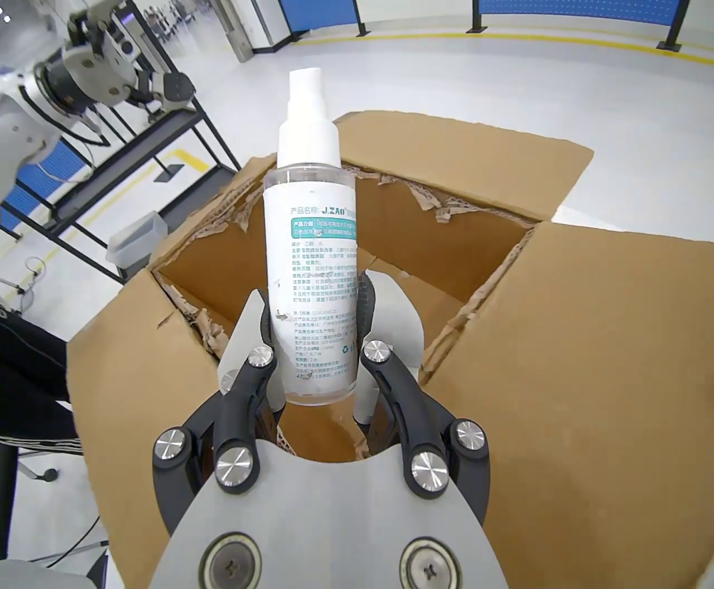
> What is the distance between the camera and the spray bottle, in millimeters? Digits only.
97
> I'm curious how long the spray bottle is. In millimeters, please. Digits only.
140
> the spray bottle broader than 20 millimetres
Yes or no?
Yes
